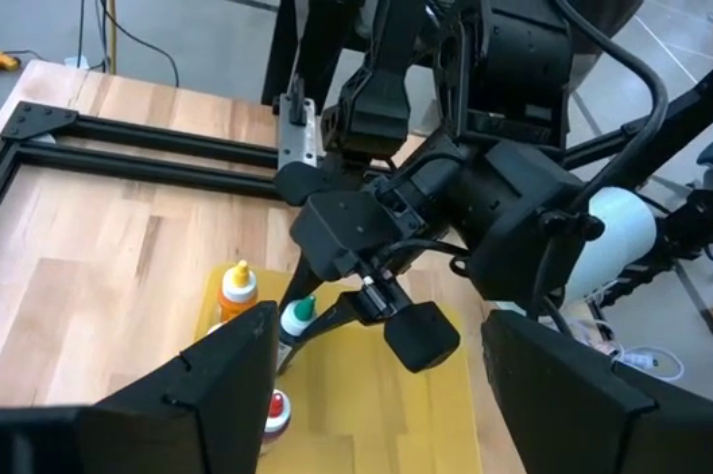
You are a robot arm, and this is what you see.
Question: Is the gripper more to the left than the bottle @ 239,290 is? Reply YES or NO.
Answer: NO

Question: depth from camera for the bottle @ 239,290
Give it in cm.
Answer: 35.6

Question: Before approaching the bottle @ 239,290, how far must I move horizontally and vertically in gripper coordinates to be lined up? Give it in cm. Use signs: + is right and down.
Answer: [-9.8, 10.0]

